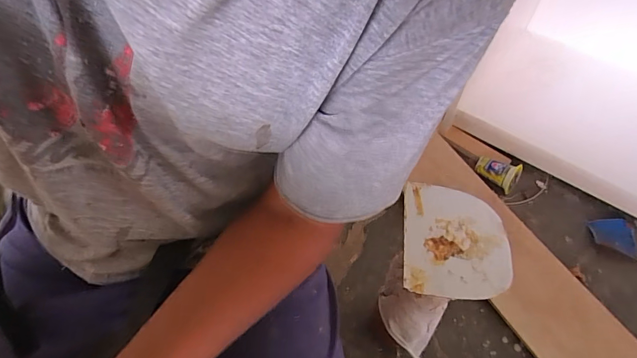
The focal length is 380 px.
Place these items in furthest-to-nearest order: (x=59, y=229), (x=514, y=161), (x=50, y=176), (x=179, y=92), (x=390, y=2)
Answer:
(x=514, y=161) → (x=59, y=229) → (x=50, y=176) → (x=179, y=92) → (x=390, y=2)

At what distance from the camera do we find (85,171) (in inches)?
11.09

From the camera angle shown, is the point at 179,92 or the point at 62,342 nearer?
the point at 179,92

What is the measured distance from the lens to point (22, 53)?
0.221 m

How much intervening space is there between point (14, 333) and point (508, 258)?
544 mm

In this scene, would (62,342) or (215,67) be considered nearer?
(215,67)

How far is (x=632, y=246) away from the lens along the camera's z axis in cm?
77.6

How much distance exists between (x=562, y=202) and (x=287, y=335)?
0.816m

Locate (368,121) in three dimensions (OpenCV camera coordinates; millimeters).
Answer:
(33, -37, 246)

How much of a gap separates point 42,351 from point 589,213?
102.0cm

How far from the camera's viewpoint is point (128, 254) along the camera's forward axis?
0.374m

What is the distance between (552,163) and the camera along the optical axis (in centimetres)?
132.2

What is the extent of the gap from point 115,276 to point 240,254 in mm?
168

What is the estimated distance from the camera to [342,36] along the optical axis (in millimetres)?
202

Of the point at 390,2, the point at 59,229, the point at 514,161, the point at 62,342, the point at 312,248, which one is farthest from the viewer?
the point at 514,161

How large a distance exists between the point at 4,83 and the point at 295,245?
0.211 m

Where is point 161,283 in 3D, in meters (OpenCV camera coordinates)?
(-0.155, 0.104, 0.387)

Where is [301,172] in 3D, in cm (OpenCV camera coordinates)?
(-1.2, -0.4, 27.7)

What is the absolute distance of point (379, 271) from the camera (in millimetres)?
748

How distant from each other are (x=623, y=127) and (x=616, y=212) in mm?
506

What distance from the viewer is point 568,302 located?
2.254 ft

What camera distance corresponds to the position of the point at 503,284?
0.395 m

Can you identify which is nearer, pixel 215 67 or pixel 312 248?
pixel 215 67
